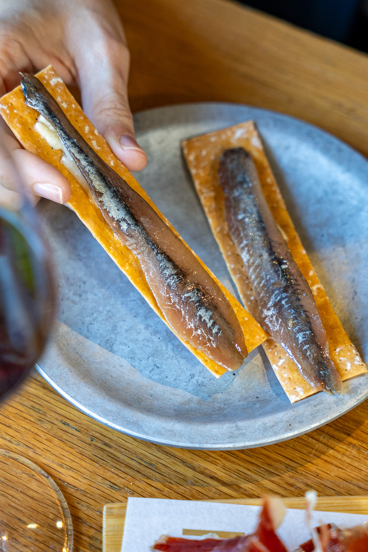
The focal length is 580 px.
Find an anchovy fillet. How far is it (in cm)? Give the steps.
Location: (151, 247)
Edge pixels: (25, 74), (239, 364)
Apparent size = sqrt((239 - 25)**2 + (364 - 74)**2) = 360 px
Actual size ~ 13.0 cm
Distance = focal length * actual size / apparent size = 580 * 13.0 / 360 = 20.9 cm
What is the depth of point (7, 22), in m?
0.245
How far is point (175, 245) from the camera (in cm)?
21.2
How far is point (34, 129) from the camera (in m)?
0.215
